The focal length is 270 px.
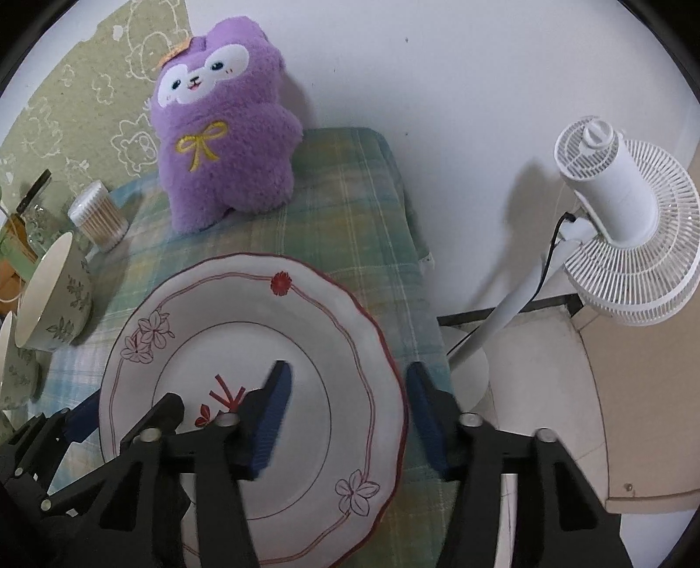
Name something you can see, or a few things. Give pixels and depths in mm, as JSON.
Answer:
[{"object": "plaid-covered bench", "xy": [346, 210], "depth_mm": 199}]

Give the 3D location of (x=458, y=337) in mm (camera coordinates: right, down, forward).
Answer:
(369, 128, 844)

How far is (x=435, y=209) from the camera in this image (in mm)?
422

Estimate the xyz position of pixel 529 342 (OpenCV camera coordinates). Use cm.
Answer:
(67.2, 16.2, 82.8)

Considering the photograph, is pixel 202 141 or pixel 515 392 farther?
pixel 515 392

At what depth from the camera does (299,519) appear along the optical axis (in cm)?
9.0

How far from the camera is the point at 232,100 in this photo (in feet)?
0.486

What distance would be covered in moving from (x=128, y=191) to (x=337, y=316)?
0.388 meters

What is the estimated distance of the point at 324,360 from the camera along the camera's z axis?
12.7 cm

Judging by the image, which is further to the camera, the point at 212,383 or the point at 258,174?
the point at 258,174

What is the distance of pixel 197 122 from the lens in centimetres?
14.7

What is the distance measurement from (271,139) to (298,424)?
0.195 metres

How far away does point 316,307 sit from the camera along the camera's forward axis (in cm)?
12.9

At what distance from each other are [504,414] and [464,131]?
829 millimetres

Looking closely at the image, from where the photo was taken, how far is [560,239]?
0.263 meters

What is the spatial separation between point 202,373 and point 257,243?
0.102 metres

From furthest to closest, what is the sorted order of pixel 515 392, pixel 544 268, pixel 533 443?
pixel 515 392 > pixel 544 268 > pixel 533 443

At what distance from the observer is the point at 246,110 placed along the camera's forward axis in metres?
0.157
